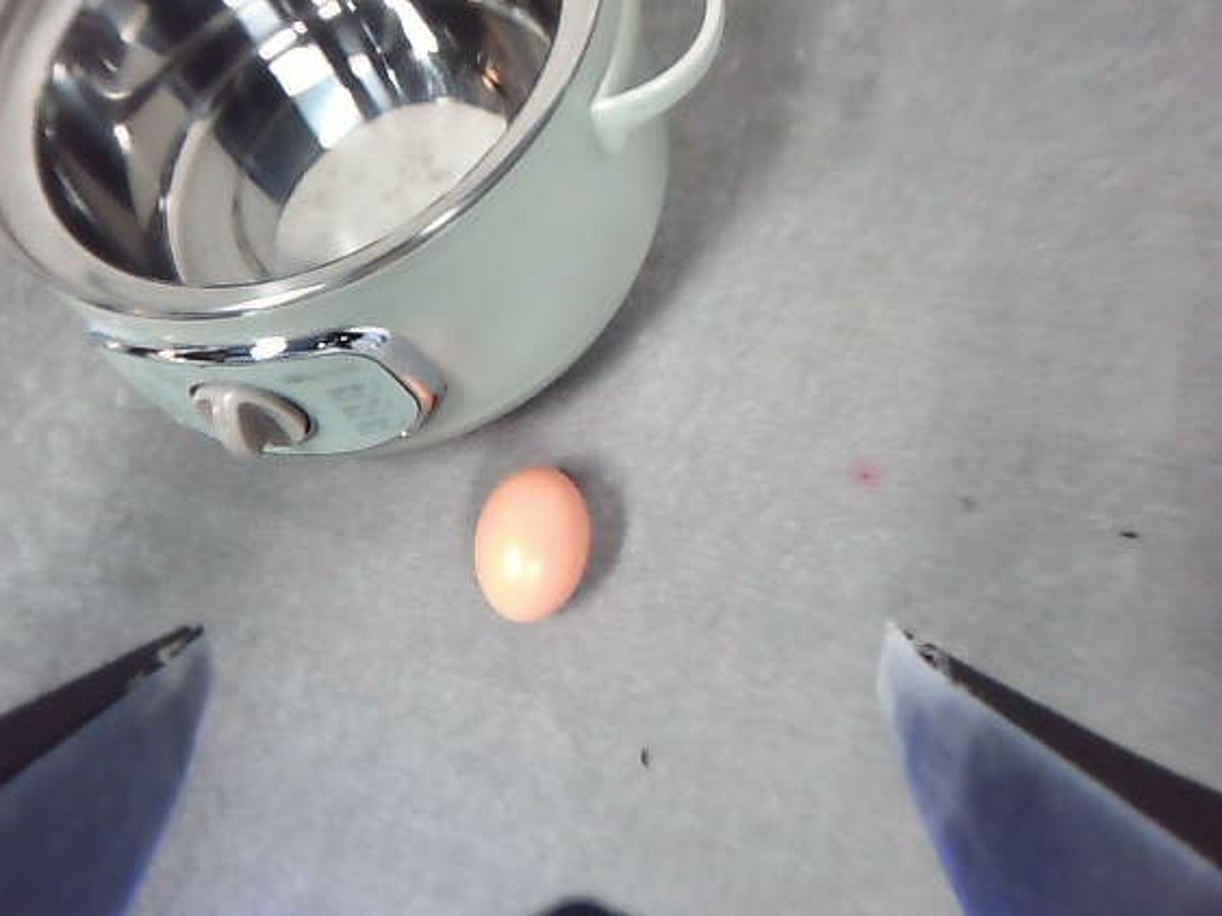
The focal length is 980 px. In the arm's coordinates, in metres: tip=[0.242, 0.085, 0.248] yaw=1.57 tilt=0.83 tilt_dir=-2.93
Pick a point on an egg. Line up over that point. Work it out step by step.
Egg: at (532, 543)
Where the gripper would land: (706, 814)
Error right in the image ≈ -0.054 m
Error up in the image ≈ 0.088 m
Image right, in the arm's axes = (cos(yaw), sin(yaw)) = (cos(1.57), sin(1.57)) = (0.001, 1.000)
Image up, in the arm's axes = (-sin(yaw), cos(yaw)) = (-1.000, 0.001)
Move = error right * image right + error up * image up = -0.054 * (0.001, 1.000) + 0.088 * (-1.000, 0.001) = (-0.088, -0.054) m
New position = tip + move = (0.242, 0.085) + (-0.088, -0.054) = (0.154, 0.031) m
Length of the move = sqrt((-0.088)^2 + (-0.054)^2) = 0.103 m
Lined up to begin with (within 0.02 m)? 0.103 >= 0.02, so no
